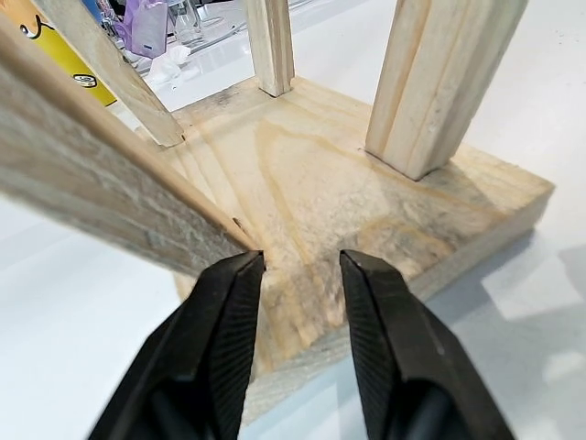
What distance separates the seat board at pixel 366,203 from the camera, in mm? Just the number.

125

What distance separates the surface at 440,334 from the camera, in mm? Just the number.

60

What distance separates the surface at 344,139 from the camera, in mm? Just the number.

162

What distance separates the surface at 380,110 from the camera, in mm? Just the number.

129

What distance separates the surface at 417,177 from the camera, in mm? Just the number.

124

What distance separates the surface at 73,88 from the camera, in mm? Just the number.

69

